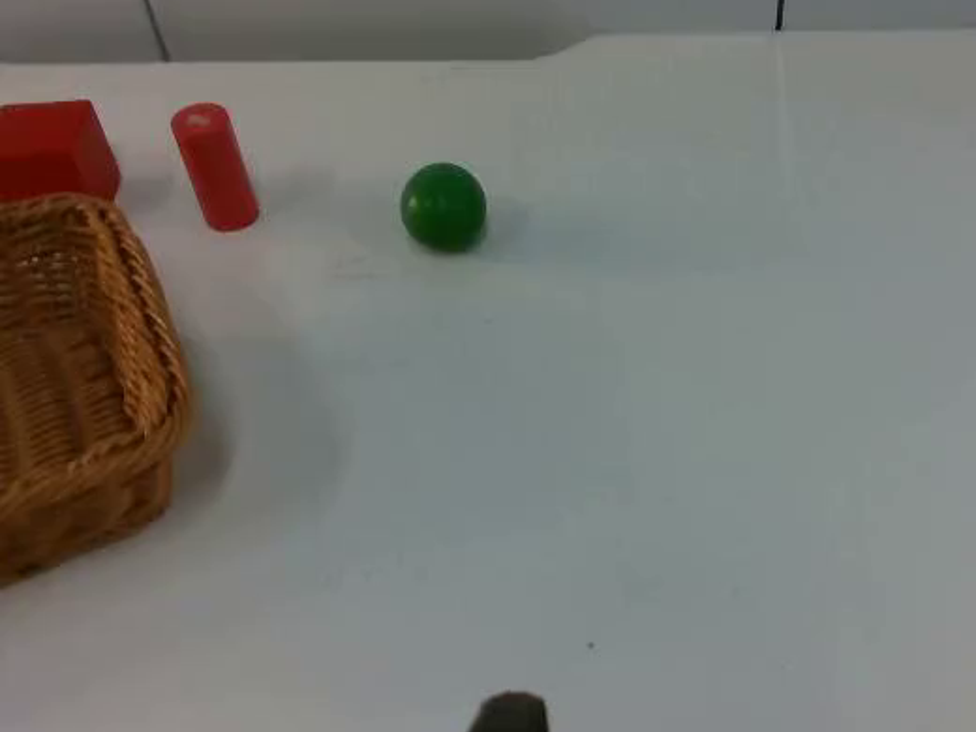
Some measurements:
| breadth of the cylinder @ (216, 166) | 29 millimetres. |
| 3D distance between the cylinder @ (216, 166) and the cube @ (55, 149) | 76 millimetres. |
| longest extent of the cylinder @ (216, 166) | 67 millimetres. |
